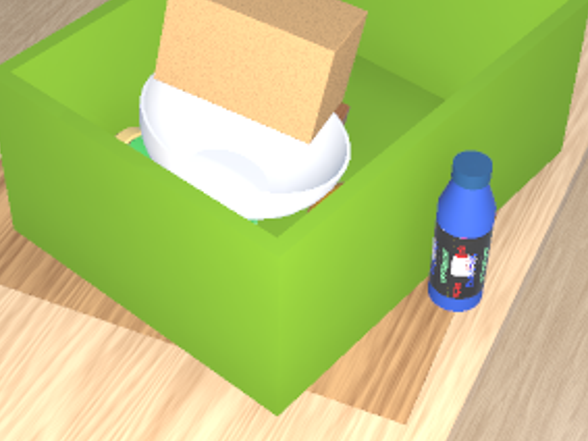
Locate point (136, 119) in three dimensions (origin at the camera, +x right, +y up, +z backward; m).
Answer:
(-0.141, 0.090, -1.163)

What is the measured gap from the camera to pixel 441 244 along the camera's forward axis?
102.3 cm

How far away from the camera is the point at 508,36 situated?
115.6 cm

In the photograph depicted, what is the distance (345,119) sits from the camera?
3.950 feet

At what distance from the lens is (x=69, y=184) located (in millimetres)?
1011

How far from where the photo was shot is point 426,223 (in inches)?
40.86

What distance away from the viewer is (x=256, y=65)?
996mm

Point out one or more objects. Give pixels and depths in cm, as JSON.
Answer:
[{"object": "box", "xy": [258, 44], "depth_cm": 98.5}, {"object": "bowl", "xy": [239, 154], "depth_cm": 109.7}, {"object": "bottle", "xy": [462, 234], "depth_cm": 100.3}]

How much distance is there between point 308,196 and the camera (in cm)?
99.6

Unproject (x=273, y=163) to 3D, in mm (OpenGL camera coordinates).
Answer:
(-17, 48, -1098)

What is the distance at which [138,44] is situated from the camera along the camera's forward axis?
1.114m
